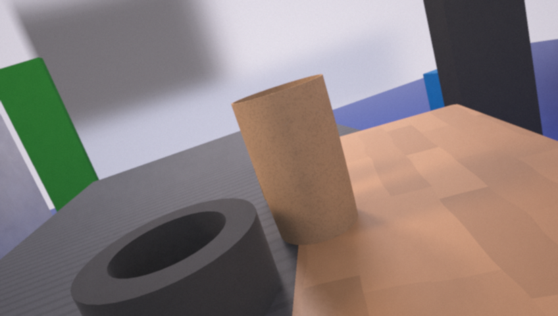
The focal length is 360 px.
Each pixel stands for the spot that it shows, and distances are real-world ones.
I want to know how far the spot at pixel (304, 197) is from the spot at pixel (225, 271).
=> 8.2 centimeters.
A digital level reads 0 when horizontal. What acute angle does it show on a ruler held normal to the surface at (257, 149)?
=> 1°.
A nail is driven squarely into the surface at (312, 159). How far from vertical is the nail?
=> 89°.
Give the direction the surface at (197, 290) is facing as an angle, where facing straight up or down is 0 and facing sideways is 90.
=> 90°.
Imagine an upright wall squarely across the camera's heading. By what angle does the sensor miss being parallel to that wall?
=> 14°.
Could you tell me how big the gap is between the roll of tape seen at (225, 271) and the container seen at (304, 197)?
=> 1.8 centimeters.
